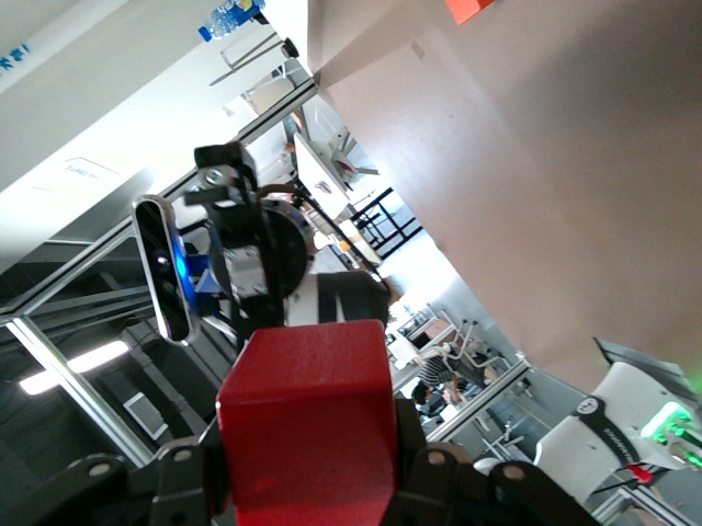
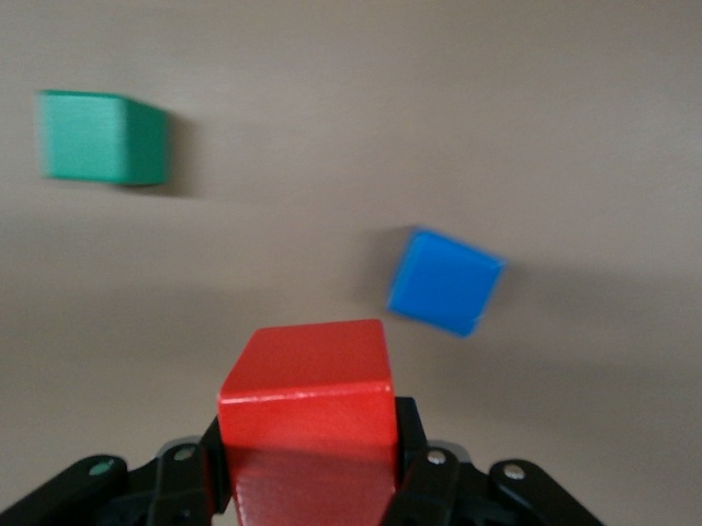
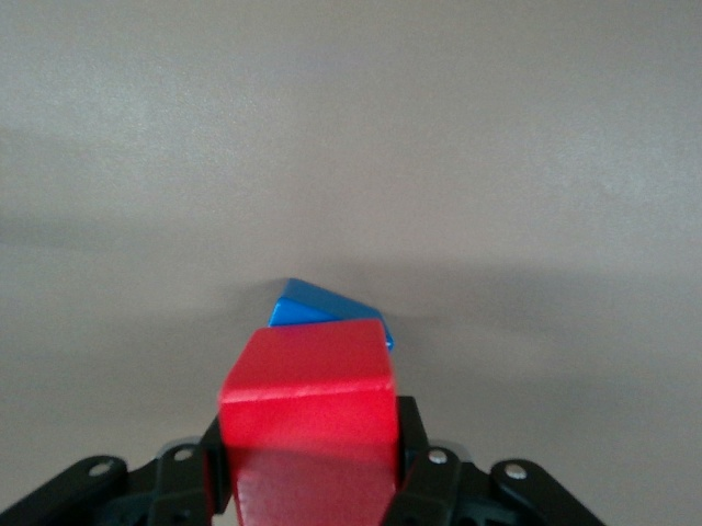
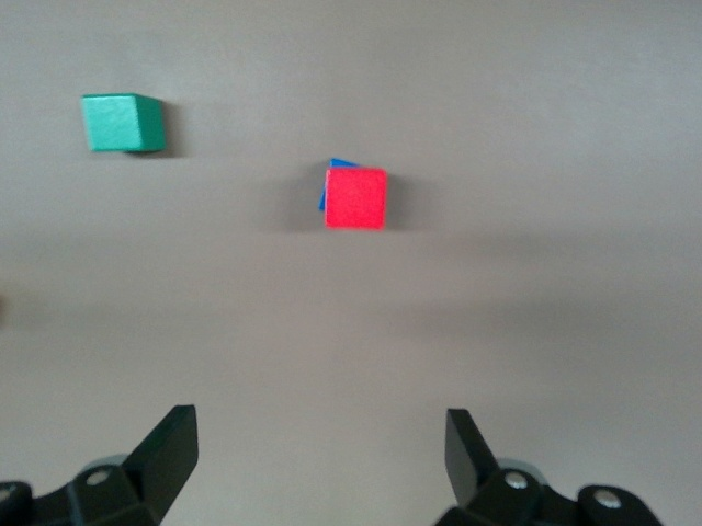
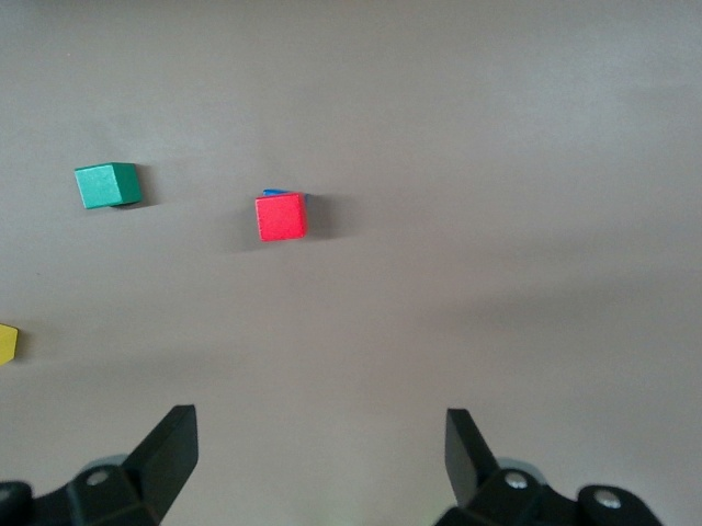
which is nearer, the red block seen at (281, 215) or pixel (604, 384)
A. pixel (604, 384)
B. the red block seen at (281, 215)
B.
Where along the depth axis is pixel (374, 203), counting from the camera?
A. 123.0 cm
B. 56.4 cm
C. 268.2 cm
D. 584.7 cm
B.
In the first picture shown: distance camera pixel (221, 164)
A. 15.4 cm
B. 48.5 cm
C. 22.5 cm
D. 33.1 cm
C.
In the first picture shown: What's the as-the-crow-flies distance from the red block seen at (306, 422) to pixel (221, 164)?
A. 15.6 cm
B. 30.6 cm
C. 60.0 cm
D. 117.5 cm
A.
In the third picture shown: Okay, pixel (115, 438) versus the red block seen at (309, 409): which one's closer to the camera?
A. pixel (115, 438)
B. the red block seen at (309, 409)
B.
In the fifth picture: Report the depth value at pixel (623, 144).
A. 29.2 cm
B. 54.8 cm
B.
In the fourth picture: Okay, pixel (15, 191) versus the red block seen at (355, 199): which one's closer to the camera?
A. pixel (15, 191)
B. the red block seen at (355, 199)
B.
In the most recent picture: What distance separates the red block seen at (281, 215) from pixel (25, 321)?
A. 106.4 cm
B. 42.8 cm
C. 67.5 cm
B.
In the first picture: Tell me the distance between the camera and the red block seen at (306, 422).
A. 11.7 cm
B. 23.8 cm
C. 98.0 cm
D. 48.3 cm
A.
